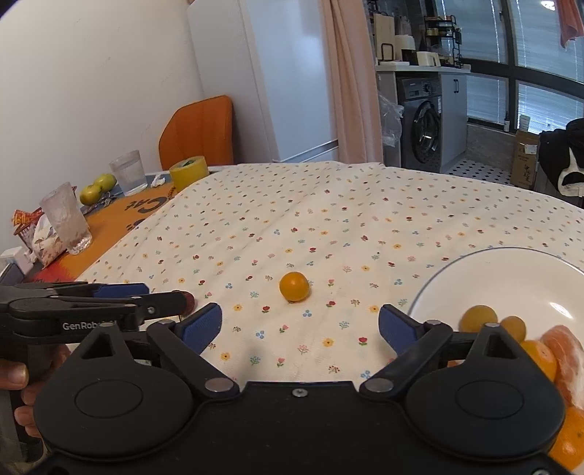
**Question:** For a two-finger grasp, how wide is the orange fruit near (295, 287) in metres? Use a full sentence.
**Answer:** The real-world width of the orange fruit near (295, 287) is close to 0.025 meters.

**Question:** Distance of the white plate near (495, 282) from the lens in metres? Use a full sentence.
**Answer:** From the lens, the white plate near (495, 282) is about 0.174 meters away.

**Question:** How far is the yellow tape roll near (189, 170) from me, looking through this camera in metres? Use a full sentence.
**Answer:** Looking through the camera, the yellow tape roll near (189, 170) is about 0.493 meters away.

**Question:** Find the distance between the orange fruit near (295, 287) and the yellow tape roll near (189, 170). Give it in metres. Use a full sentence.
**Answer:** Taking depth into account, the orange fruit near (295, 287) and the yellow tape roll near (189, 170) are 0.387 meters apart.

